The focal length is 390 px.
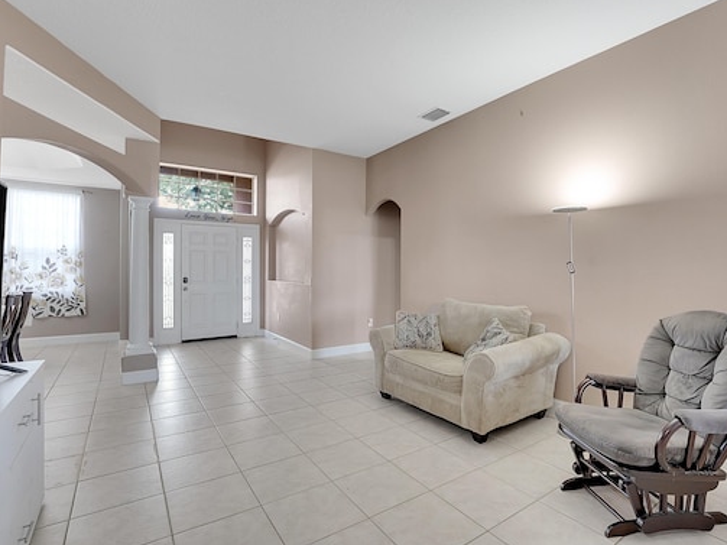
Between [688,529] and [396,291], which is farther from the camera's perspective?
[396,291]

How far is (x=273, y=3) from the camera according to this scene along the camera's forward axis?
98.3 inches

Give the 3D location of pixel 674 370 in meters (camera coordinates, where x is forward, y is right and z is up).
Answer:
(2.12, 1.82, -0.57)

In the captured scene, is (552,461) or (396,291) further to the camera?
(396,291)

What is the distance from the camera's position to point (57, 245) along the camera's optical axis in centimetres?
666

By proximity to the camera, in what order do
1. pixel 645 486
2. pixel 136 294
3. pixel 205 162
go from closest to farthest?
pixel 645 486, pixel 136 294, pixel 205 162

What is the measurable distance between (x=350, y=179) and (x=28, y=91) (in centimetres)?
355

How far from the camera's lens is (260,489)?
2.33 m

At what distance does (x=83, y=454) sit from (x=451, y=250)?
367 cm

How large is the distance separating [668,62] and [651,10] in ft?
1.28

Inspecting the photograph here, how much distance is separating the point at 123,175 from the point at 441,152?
11.7 ft

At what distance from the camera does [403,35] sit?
2.76 m

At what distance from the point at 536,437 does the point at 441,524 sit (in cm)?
136

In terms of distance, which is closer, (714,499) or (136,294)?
(714,499)

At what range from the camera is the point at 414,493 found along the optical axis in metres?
2.23

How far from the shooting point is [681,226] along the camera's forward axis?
2.49m

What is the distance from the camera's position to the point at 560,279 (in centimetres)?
325

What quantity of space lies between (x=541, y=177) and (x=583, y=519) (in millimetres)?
2667

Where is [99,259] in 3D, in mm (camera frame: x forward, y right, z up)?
(6974, -4471, 231)

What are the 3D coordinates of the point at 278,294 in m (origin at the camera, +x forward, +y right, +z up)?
(6.76, -1.42, -0.36)

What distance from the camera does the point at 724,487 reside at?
2167 millimetres

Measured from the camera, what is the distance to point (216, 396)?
13.0ft

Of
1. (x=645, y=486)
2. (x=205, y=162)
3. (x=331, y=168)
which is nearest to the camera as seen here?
(x=645, y=486)
